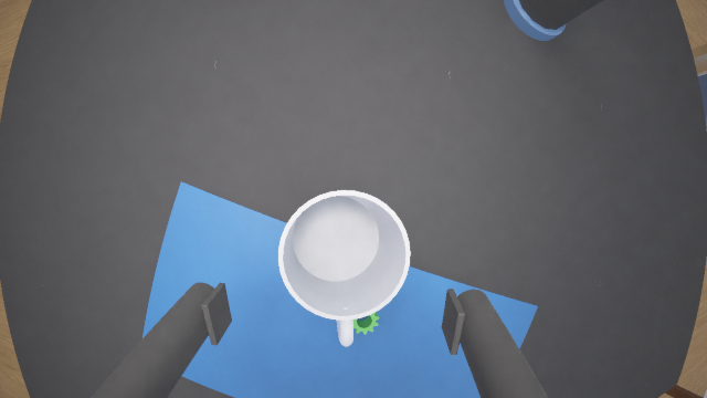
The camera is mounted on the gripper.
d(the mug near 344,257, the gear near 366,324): 6.8cm
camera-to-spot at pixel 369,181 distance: 30.6cm
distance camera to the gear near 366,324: 29.2cm
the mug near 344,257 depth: 29.8cm
